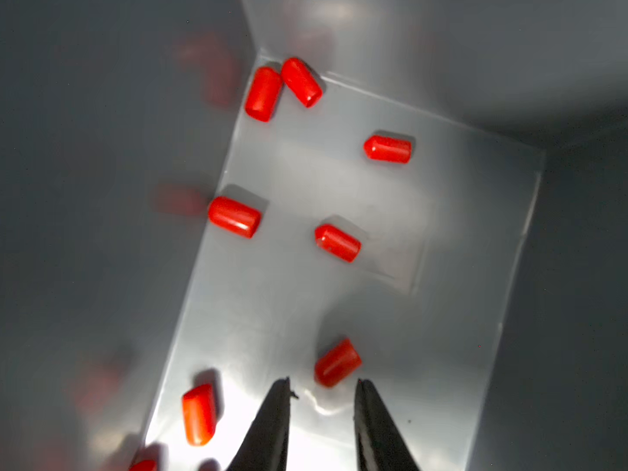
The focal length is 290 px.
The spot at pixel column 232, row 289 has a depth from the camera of 119 millimetres.
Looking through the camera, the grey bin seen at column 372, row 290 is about 117 millimetres away.
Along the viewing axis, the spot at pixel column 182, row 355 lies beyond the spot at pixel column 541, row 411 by 27 millimetres.
